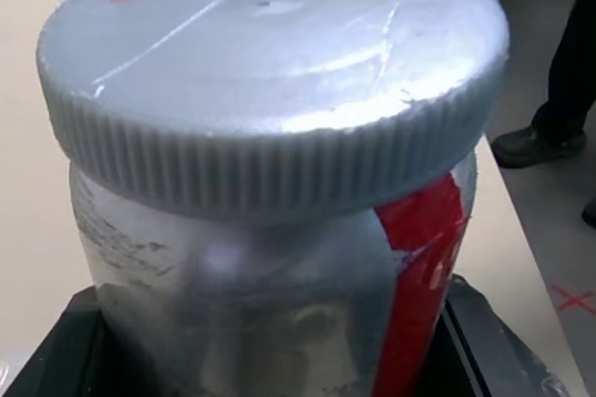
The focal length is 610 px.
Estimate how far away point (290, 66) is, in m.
0.074
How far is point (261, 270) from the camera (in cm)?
7.9
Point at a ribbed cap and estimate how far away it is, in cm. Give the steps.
Pixel: (304, 74)
Edges: (42, 77), (500, 77)
Span in pixels = 500 - 42 = 458 px
Actual span ~ 5.7 cm
Depth = focal length * actual span / span in pixels = 610 * 5.7 / 458 = 7.6 cm
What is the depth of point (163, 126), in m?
0.068
